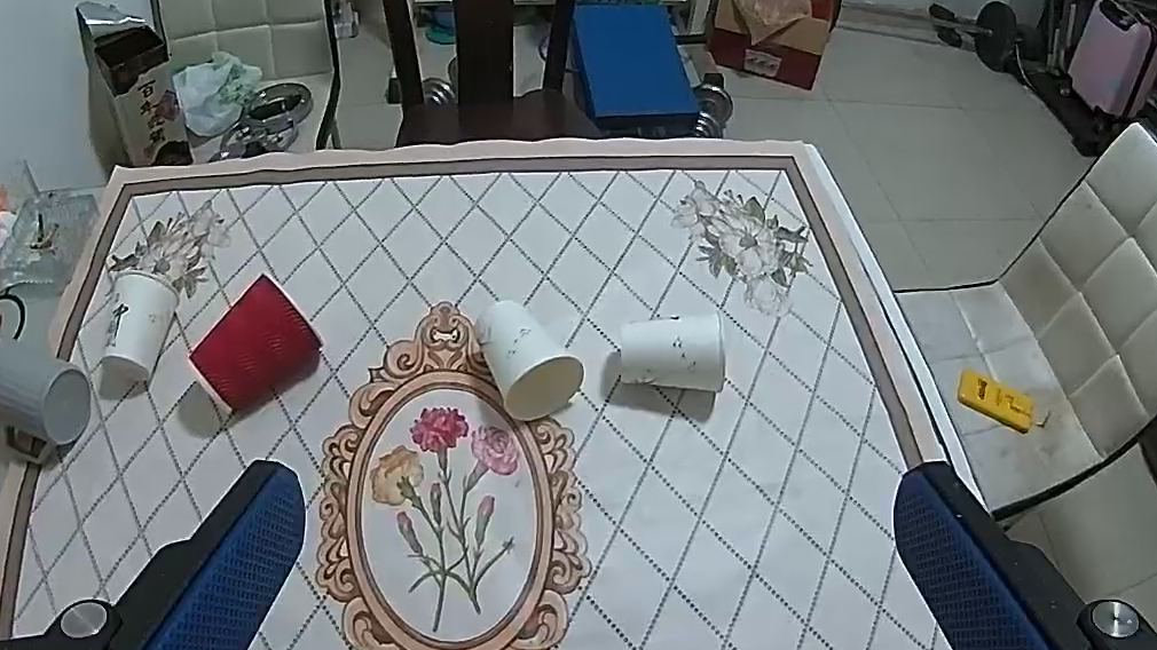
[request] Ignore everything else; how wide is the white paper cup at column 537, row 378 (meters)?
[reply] 0.060 meters
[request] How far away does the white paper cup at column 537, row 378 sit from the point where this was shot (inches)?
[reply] 22.3 inches
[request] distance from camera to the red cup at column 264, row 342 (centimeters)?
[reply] 55.3 centimeters
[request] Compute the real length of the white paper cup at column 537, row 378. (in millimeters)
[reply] 102 millimeters
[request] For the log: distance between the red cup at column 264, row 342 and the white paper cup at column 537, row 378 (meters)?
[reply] 0.237 meters
